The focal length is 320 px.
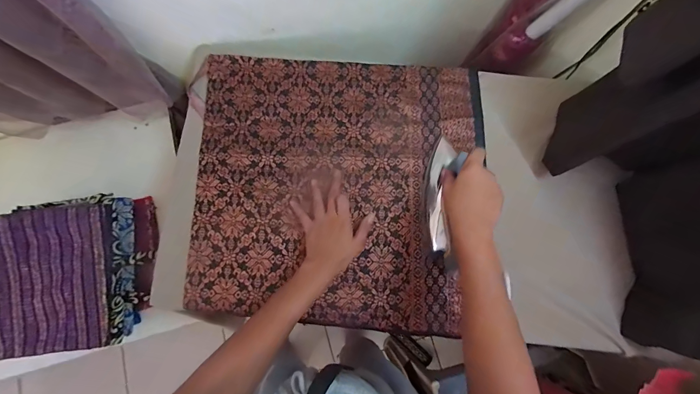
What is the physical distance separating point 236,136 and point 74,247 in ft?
1.109

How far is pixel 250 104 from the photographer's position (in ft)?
1.924

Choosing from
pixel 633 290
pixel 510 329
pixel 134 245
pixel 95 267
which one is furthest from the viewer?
pixel 134 245

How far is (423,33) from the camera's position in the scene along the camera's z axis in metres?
0.772

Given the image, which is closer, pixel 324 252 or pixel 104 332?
pixel 324 252

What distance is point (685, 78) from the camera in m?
0.340

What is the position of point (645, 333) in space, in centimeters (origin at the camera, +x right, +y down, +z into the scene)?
(43.4, 20.0, 47.3)

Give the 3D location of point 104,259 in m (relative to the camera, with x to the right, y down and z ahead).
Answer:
(-0.434, 0.110, 0.564)

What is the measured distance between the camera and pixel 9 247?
54.5 centimetres

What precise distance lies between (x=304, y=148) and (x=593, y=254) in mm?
518

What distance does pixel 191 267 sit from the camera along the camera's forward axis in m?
0.524

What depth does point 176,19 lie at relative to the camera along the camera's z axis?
0.551 meters

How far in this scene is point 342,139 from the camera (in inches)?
22.56

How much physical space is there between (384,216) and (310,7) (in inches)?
17.38

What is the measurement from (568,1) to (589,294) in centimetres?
52.8

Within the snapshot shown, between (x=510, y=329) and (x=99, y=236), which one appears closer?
(x=510, y=329)

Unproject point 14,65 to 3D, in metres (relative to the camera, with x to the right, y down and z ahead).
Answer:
(-0.560, -0.220, 0.531)

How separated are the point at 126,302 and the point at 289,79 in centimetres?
51.0

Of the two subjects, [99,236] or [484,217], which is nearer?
[484,217]

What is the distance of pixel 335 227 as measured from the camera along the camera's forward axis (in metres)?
0.494

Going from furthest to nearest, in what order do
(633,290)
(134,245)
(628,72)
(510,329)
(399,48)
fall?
(399,48) > (134,245) > (633,290) > (628,72) > (510,329)

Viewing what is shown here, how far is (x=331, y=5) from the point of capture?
644mm

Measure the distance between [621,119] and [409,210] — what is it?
0.305m
